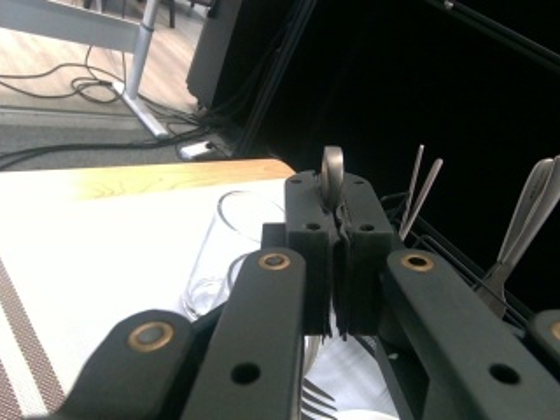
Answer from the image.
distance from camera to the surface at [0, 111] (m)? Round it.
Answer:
1.5
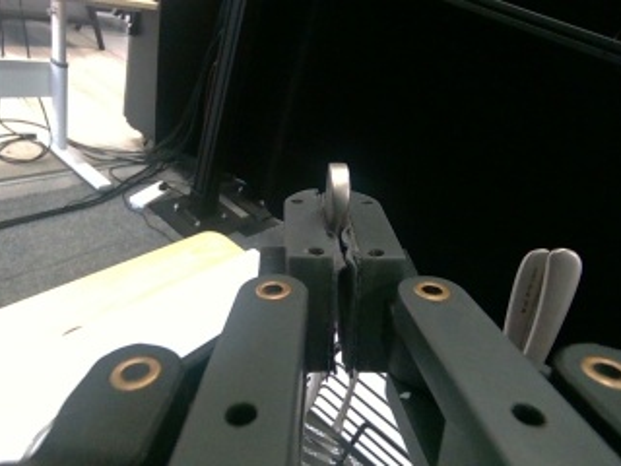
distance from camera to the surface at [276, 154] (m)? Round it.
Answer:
1.6
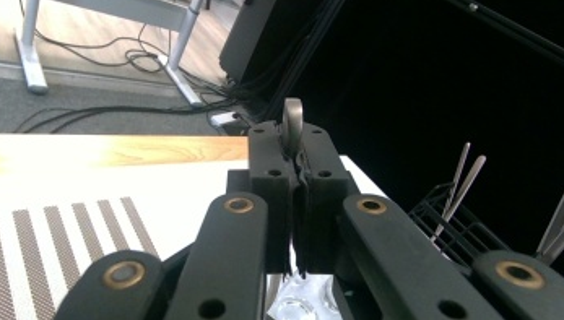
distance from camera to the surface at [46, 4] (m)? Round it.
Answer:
2.0
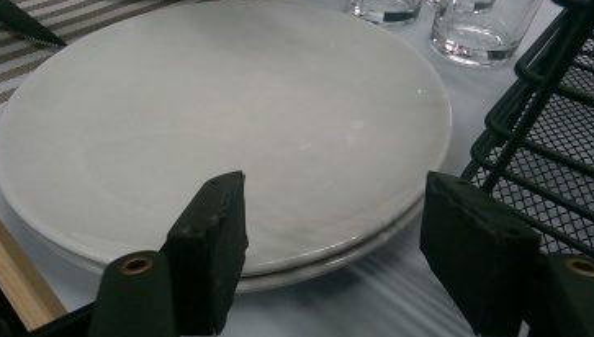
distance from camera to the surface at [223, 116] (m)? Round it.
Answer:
0.2
